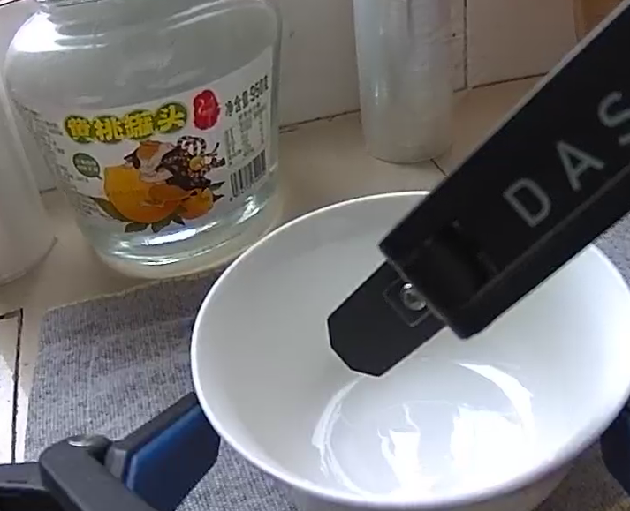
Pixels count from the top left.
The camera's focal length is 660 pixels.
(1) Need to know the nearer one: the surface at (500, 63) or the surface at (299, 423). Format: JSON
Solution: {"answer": "surface at (299, 423)"}
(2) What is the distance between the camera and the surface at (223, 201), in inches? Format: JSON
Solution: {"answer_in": 10.3}
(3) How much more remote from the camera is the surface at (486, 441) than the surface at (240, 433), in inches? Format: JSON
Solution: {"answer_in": 0.9}
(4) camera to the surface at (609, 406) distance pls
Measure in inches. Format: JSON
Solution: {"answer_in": 4.7}
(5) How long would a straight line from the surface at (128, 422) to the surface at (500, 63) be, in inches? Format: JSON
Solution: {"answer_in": 11.9}
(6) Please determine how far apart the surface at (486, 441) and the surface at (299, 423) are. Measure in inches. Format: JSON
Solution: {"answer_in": 1.9}
